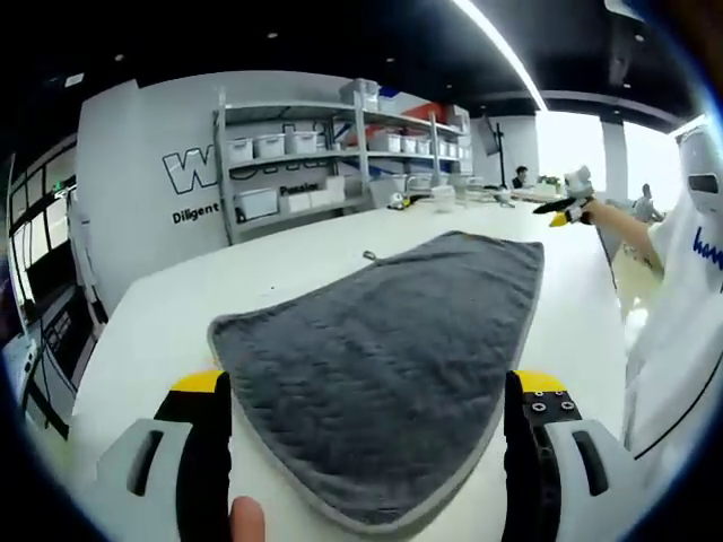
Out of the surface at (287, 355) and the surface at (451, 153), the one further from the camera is the surface at (451, 153).
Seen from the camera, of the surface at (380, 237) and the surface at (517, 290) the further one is the surface at (380, 237).
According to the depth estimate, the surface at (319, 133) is 2.71m from the camera.
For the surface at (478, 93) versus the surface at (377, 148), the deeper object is the surface at (478, 93).
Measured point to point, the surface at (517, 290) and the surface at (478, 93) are 5.51m apart.
